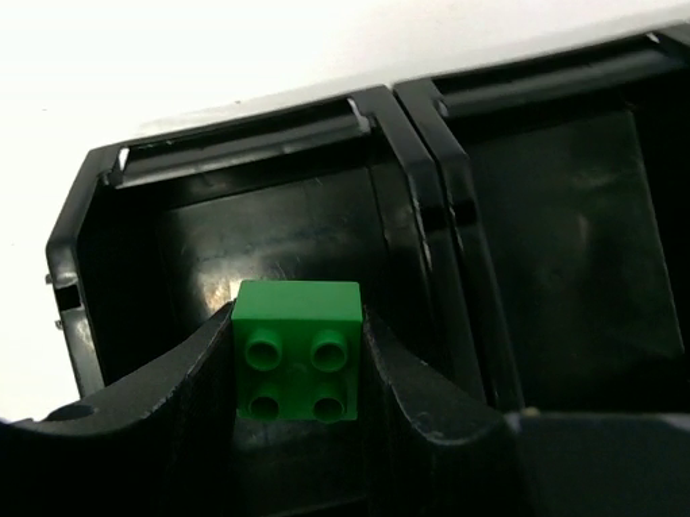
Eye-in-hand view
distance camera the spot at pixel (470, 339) 15.8 centimetres
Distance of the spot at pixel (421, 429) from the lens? 6.5 centimetres
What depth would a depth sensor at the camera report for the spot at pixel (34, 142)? 22.6 centimetres
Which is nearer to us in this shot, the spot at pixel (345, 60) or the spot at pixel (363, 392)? The spot at pixel (363, 392)
